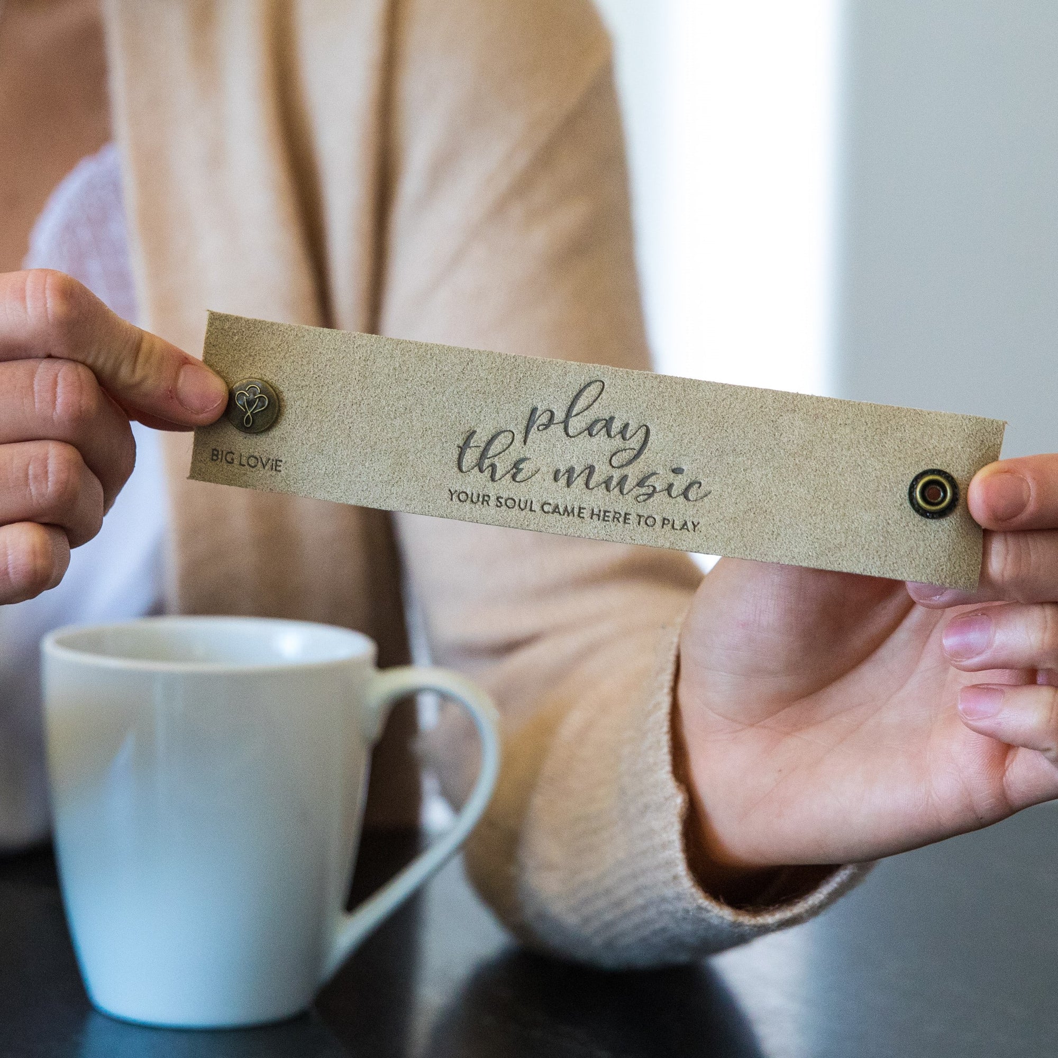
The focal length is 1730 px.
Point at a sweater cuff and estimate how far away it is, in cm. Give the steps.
Position in the image: (636, 849)
Opposite edges: (572, 726), (690, 957)
Size in the image = sqrt((690 - 572)^2 + (957 - 726)^2) = 259 px
Actual size: about 7.1 cm
Depth = focal length * actual size / size in the image = 1730 * 7.1 / 259 = 47.4 cm
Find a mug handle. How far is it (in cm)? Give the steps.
Position in the image: (466, 814)
Opposite edges: (327, 979), (457, 675)
Size in the image = sqrt((457 - 327)^2 + (979 - 675)^2) = 331 px
Actual size: about 9.0 cm
Depth = focal length * actual size / size in the image = 1730 * 9.0 / 331 = 47.0 cm
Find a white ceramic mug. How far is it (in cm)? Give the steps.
Position in the image: (223, 807)
Opposite edges: (163, 1023), (277, 620)
Size in the image = sqrt((277 - 163)^2 + (1023 - 620)^2) = 419 px
Actual size: about 10.6 cm
Depth = focal length * actual size / size in the image = 1730 * 10.6 / 419 = 43.8 cm
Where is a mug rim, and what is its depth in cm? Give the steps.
Position in the image: (189, 667)
Opposite edges: (40, 645), (376, 648)
Size in the image = sqrt((376 - 40)^2 + (648 - 645)^2) = 336 px
Actual size: about 8.8 cm
Depth = focal length * actual size / size in the image = 1730 * 8.8 / 336 = 45.3 cm
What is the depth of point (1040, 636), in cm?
38.5
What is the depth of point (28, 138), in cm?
61.2
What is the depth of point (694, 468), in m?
0.382
